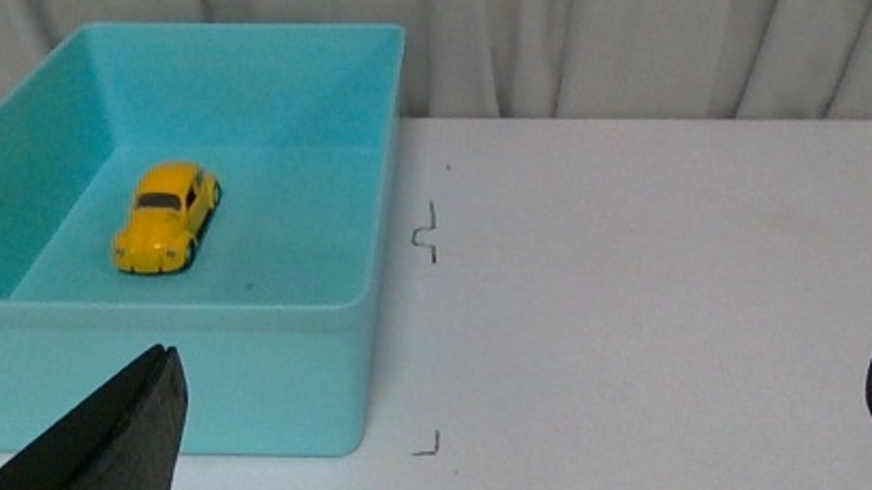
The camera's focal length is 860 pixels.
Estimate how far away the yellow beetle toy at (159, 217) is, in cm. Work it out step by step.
Real span ≈ 4.6 cm
Edge pixels: (130, 206), (201, 234)
Apparent span = √((201 − 130)² + (234 − 206)²) = 76 px
Distance = focal length × real span ÷ apparent span = 860 × 4.6 ÷ 76 = 52.1 cm
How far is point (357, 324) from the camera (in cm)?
34.7
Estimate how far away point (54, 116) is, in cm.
55.7
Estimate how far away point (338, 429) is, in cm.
39.3
